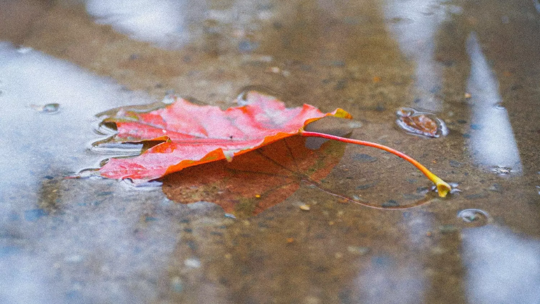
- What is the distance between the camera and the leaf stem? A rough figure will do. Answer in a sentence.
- By my estimate, the leaf stem is 25 centimeters from the camera.
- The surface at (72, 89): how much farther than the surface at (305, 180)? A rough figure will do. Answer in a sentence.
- The surface at (72, 89) sits deeper in the scene than the surface at (305, 180), by 5 centimeters.
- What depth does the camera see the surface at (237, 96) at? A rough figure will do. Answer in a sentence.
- The surface at (237, 96) appears at a camera distance of 31 centimeters.
